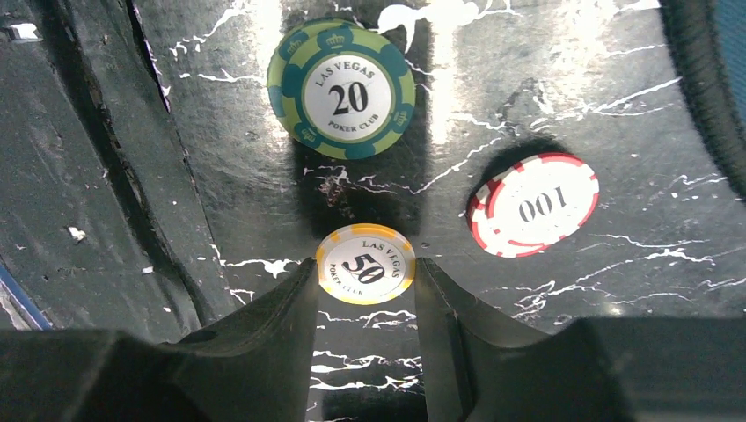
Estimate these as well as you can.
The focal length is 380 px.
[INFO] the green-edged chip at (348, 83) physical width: 4.0 centimetres
